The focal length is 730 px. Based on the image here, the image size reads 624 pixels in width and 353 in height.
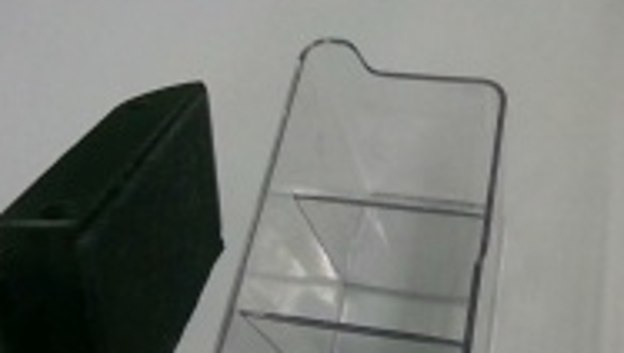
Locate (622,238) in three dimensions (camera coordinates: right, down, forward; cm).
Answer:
(12.3, 2.5, 27.4)

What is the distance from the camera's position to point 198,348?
0.298m

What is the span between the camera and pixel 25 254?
7.5cm

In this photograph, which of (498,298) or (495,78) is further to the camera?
(495,78)

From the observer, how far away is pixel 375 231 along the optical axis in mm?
302

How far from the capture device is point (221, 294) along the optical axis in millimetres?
306

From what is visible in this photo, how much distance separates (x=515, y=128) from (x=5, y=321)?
0.264 metres

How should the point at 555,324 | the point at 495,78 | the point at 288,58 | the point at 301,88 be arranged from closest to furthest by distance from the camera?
1. the point at 301,88
2. the point at 555,324
3. the point at 495,78
4. the point at 288,58

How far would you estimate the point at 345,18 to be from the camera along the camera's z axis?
359 millimetres

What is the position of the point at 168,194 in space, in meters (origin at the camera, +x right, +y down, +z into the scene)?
(-0.017, 0.002, 0.092)

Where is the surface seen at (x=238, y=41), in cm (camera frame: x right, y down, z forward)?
(-3.5, -6.7, 36.7)

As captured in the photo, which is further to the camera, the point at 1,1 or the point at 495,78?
the point at 1,1

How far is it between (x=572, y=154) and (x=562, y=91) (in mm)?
32

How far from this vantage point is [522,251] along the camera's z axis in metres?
0.282

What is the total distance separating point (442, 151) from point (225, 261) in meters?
0.103

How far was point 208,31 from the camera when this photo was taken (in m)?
0.375

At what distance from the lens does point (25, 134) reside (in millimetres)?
369

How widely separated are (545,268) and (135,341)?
0.222 metres

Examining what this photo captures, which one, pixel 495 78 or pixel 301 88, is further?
pixel 495 78

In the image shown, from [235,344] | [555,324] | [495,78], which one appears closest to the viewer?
[235,344]

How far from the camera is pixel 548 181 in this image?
0.293m

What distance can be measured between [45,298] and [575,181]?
0.829 ft

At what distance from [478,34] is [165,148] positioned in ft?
0.885
